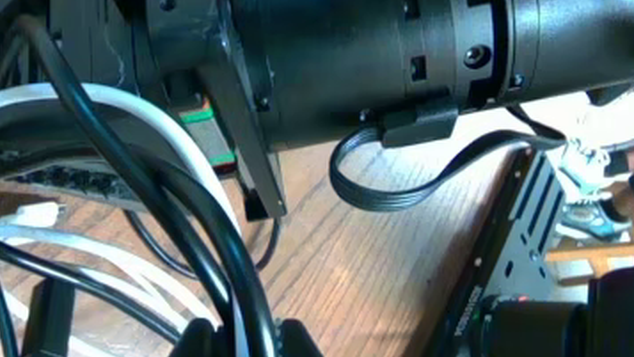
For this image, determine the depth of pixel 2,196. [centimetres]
22.0 cm.
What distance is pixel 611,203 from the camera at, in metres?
1.808 m.
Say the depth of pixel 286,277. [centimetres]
33.0 cm.
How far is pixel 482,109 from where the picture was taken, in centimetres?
13.7 cm.
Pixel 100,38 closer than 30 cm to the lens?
Yes.
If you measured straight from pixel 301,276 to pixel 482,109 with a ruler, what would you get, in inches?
8.6 in.
